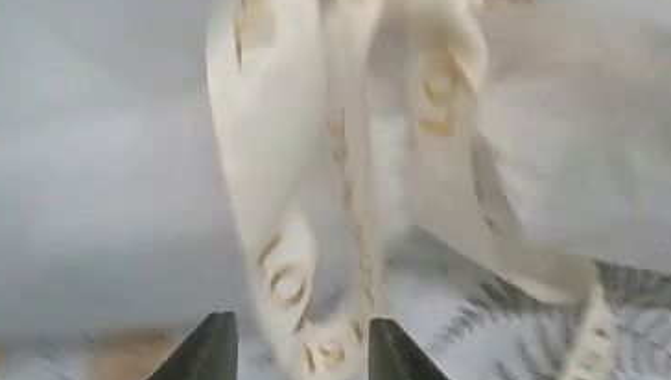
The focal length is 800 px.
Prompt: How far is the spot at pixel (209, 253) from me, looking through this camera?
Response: 21 cm

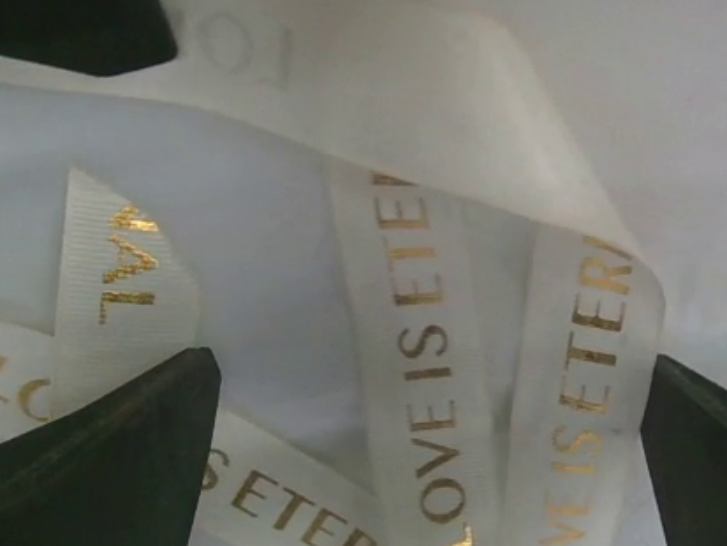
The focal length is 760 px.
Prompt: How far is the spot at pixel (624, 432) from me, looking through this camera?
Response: 15 cm

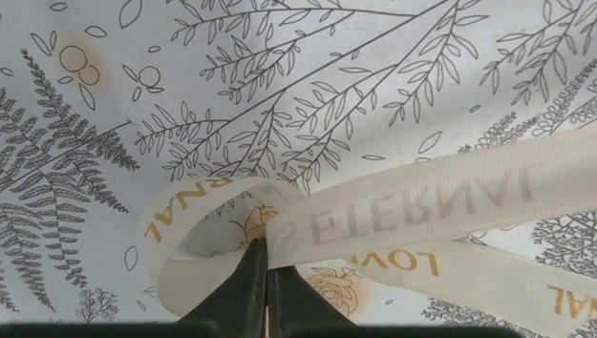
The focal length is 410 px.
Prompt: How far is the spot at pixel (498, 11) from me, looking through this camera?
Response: 12 cm

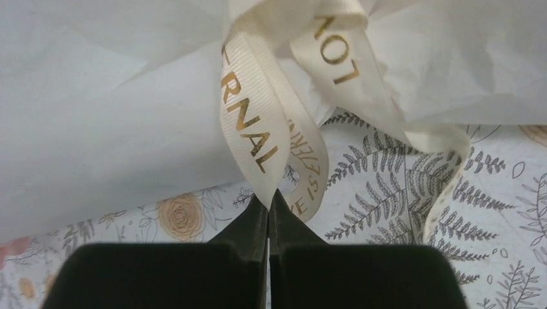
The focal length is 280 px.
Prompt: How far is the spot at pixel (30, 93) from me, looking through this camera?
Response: 12 cm

